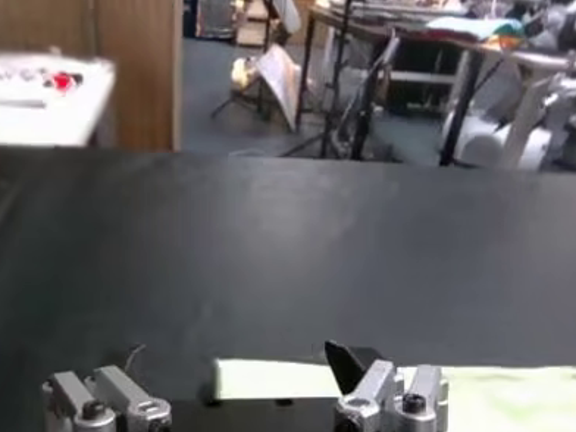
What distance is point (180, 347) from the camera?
302 millimetres

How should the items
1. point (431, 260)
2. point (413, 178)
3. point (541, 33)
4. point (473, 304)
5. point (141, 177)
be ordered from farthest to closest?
1. point (541, 33)
2. point (413, 178)
3. point (141, 177)
4. point (431, 260)
5. point (473, 304)

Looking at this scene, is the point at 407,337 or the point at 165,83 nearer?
the point at 407,337

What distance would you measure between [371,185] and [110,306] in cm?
34.6

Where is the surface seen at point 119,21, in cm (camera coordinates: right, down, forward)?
(-40.2, -46.3, 112.4)

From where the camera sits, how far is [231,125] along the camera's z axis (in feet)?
10.55

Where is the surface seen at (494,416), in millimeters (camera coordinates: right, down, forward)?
(120, 118, 297)

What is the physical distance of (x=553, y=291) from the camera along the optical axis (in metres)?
0.43

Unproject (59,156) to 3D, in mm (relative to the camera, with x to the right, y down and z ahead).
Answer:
(-265, -69, 531)

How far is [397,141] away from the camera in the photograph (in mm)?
3302

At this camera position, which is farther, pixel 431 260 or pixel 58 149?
pixel 58 149

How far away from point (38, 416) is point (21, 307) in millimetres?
97

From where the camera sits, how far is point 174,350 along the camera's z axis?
0.30m

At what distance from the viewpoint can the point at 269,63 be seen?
10.380 feet

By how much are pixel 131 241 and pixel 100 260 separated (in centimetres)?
3.7

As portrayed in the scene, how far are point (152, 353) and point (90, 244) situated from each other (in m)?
0.14

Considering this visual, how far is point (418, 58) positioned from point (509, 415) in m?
3.93

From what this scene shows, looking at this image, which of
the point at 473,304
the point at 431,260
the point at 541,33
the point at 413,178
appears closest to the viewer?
the point at 473,304

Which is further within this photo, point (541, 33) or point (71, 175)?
point (541, 33)

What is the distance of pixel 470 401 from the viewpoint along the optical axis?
304mm

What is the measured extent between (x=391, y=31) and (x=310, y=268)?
2.01 m

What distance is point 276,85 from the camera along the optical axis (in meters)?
3.15

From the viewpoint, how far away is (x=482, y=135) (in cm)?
286.7
